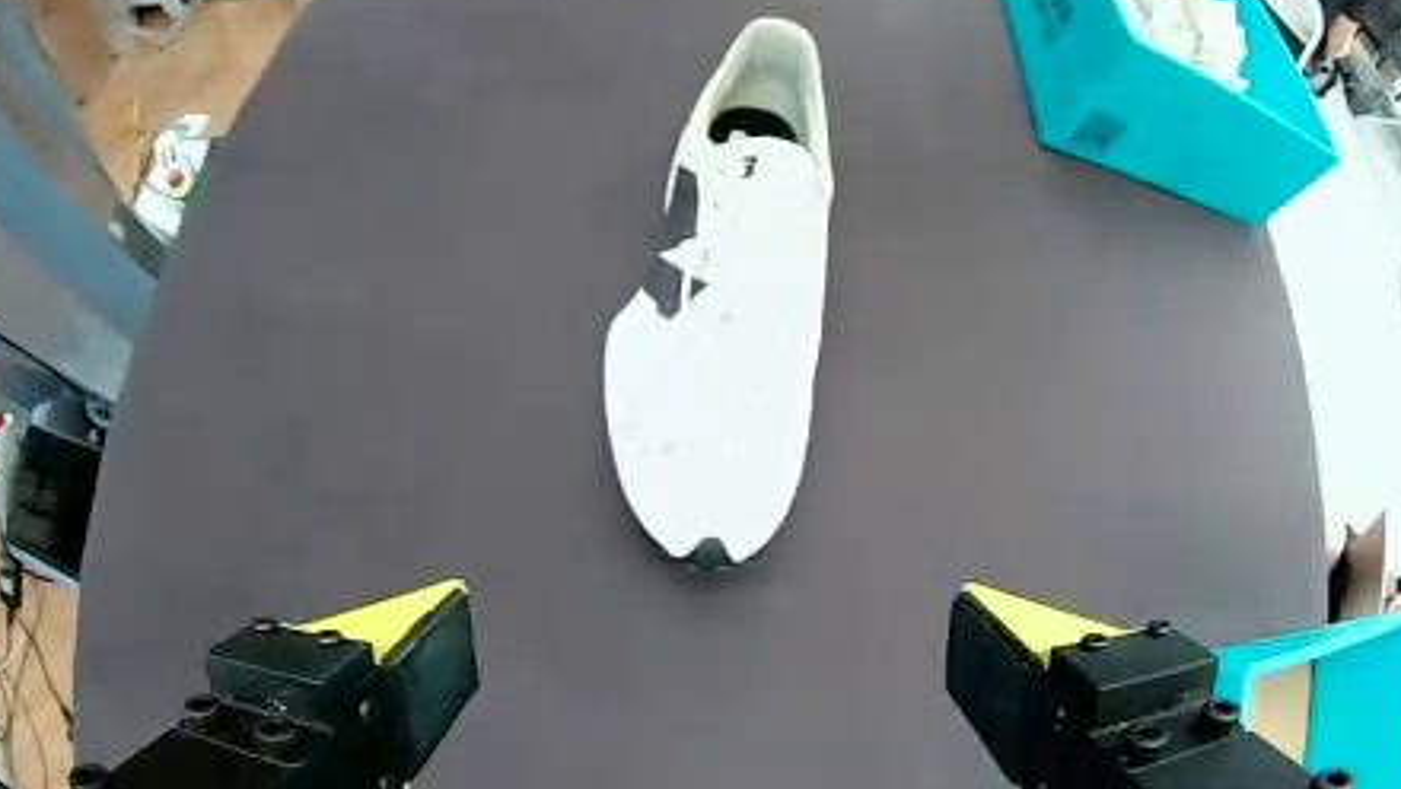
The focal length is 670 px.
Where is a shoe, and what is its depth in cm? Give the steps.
Position in the image: (714, 342)
Opposite edges: (646, 281), (823, 304)
Size in pixels = sqrt((823 - 646)^2 + (304 - 281)^2) = 178 px
Real size ≈ 9.0 cm
Depth = focal length * real size / size in pixels = 670 * 9.0 / 178 = 33.9 cm
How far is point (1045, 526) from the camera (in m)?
0.38
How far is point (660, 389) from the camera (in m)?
0.32
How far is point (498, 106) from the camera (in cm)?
43.1
